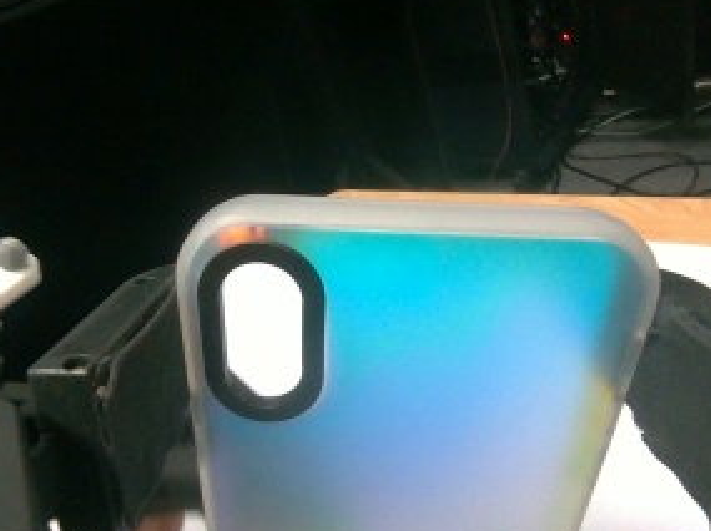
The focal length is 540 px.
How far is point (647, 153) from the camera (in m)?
1.723
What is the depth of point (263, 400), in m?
0.083
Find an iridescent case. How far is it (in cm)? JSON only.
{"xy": [420, 459], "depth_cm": 8.7}
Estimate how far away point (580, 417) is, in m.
0.084
